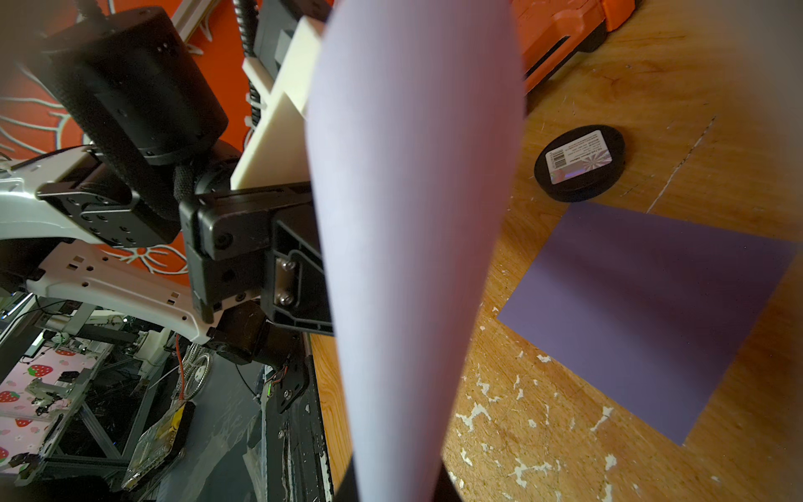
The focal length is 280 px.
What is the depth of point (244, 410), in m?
0.54
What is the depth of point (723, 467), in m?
0.16
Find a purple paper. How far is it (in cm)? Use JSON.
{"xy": [640, 298], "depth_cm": 22.4}
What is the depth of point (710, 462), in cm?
16.5
